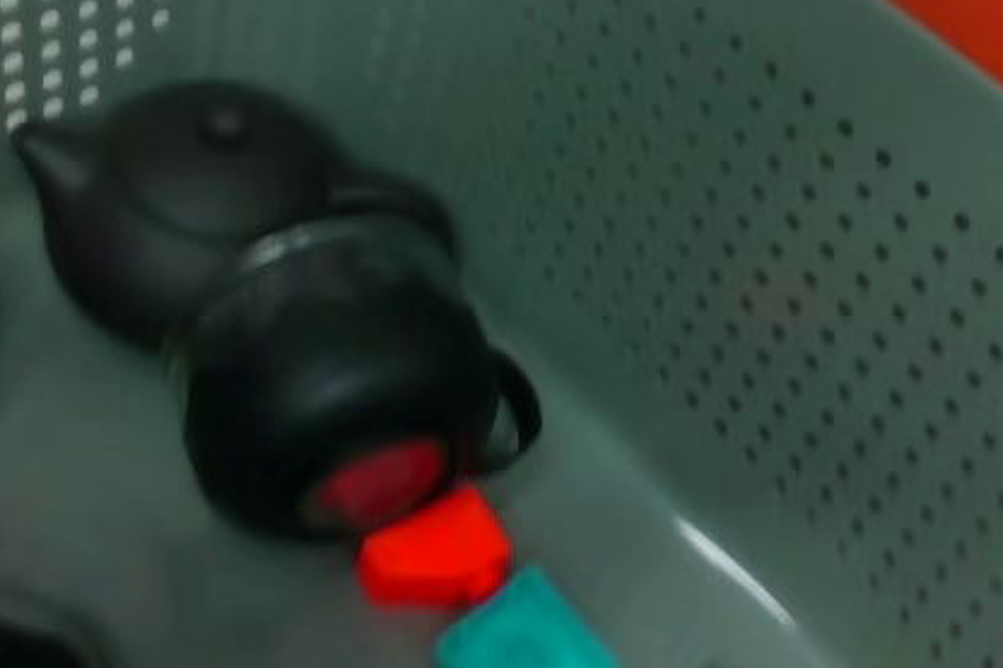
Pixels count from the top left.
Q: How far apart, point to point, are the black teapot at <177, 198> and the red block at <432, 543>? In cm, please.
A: approximately 10.6 cm
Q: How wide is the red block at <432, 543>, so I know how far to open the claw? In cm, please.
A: approximately 3.6 cm
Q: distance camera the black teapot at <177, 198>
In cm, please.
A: approximately 36.1 cm
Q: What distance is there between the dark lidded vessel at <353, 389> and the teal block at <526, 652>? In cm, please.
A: approximately 8.8 cm
